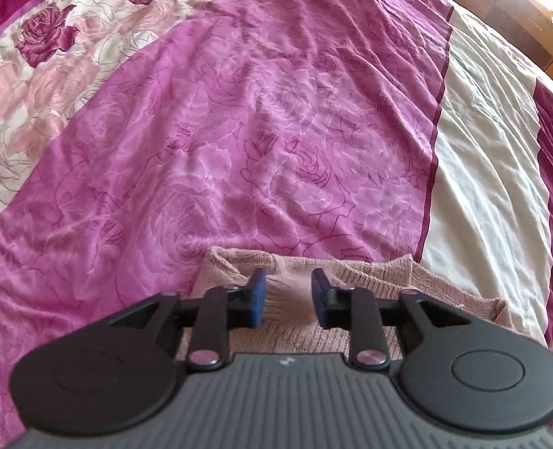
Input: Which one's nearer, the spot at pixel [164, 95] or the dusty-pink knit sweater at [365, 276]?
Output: dusty-pink knit sweater at [365, 276]
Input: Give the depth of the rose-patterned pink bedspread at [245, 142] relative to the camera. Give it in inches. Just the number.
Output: 11.1
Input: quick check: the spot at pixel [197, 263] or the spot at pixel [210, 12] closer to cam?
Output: spot at pixel [197, 263]
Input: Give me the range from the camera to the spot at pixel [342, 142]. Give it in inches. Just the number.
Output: 12.4
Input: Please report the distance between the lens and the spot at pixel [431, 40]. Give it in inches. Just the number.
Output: 16.0
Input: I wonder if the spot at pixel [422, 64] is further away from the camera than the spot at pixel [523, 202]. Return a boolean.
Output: True
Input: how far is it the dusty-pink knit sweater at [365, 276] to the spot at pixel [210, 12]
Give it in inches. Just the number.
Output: 18.0
